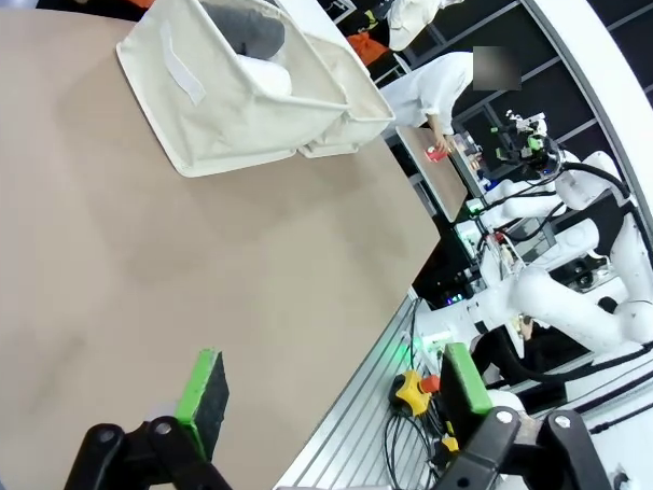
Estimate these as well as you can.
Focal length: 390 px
**distance camera the spot at (424, 239)
Use centimetres.**
101

**How distant is the spot at (599, 13) from the spot at (102, 120), in centimetres?**
445

**What depth would a depth sensor at the camera report for the spot at (599, 13), in centimetres?**
275

**the depth at the spot at (418, 263), in centimetres?**
90

**What is the depth value of the spot at (73, 221), in centimetres?**
28

**Compare the depth of the spot at (307, 214) and the spot at (477, 11); which is closer to the camera?**
spot at (307, 214)

**How far away from the viewer does the spot at (102, 120) sit, in centimetres?**
35

**The spot at (73, 221) and the spot at (418, 263): distance, in centimetres?**
75

